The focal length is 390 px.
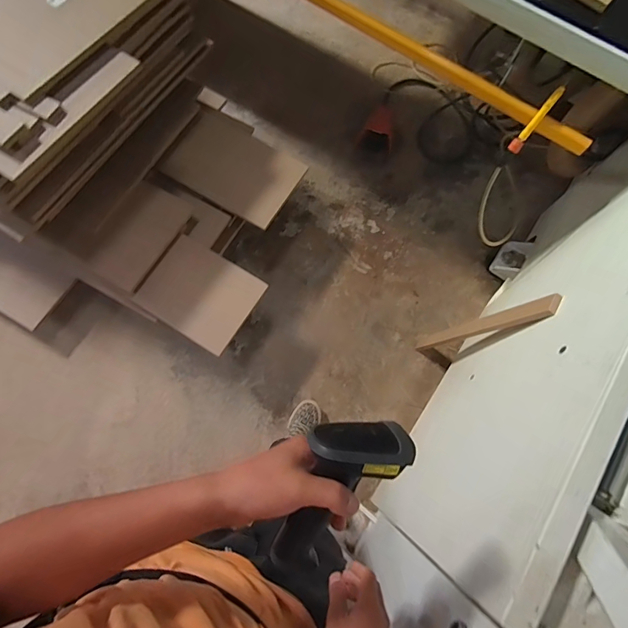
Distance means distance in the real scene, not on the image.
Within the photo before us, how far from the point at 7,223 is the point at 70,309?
1.568ft

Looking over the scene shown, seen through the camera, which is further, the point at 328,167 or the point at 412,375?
the point at 328,167

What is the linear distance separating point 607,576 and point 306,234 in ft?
4.669

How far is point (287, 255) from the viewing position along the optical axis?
1635mm

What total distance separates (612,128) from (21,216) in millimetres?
1904

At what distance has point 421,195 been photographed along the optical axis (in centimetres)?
171.6

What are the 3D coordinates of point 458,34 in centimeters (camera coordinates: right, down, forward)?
(76.4, -148.1, 200.1)

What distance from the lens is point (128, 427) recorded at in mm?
1476

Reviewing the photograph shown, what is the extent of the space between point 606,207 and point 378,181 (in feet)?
3.068

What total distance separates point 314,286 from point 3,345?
1.266 meters

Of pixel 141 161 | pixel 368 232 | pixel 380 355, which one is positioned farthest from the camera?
pixel 368 232

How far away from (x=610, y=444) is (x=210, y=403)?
125.0 centimetres

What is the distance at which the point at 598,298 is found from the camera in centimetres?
74.2

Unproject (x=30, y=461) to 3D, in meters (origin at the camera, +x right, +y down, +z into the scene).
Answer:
(-1.027, 0.532, 1.434)

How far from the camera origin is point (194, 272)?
1.297 meters

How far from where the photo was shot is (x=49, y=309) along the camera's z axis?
1.460 metres

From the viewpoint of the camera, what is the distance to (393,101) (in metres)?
1.848

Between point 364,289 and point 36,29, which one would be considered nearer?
point 36,29

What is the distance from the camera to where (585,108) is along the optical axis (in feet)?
3.813

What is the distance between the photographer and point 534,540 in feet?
1.633

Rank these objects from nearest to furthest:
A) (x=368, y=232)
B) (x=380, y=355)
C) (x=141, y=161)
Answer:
(x=141, y=161) < (x=380, y=355) < (x=368, y=232)

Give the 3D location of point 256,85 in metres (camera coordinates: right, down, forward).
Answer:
(-0.274, -1.097, 1.828)
